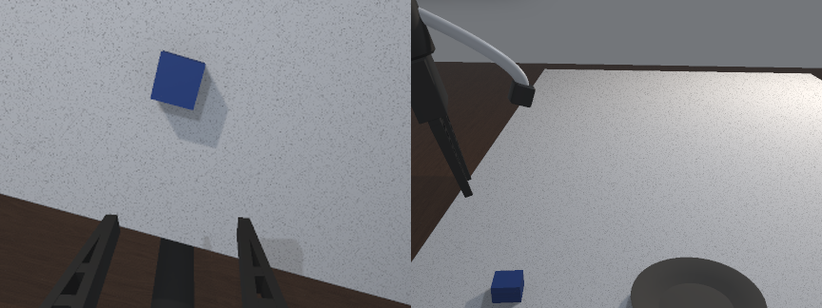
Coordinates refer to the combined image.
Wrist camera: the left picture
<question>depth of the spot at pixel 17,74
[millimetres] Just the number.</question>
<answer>254</answer>
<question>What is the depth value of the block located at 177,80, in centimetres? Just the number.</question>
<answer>23.8</answer>
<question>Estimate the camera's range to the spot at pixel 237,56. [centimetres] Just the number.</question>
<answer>25.7</answer>
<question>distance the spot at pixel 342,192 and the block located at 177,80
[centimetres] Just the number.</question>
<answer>20.6</answer>
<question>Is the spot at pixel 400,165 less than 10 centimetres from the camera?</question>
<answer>nope</answer>
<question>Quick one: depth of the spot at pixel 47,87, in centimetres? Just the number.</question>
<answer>25.9</answer>
